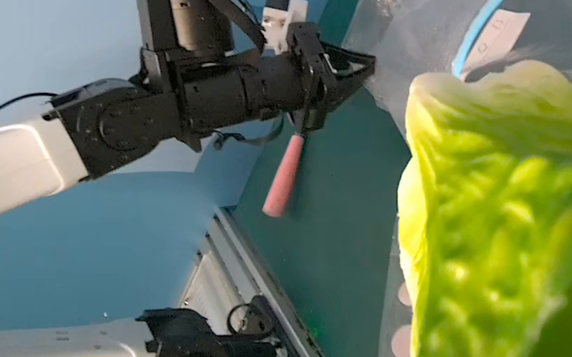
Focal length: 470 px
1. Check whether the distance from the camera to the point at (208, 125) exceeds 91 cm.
no
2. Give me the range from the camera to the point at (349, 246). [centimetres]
54.4 cm or so.
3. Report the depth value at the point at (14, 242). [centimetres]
Somewhere near 77.2 cm.
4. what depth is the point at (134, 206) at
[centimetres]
That's 80.1 cm.
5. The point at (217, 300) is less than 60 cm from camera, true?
no
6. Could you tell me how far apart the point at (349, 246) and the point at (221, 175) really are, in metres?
It's about 0.332 m.
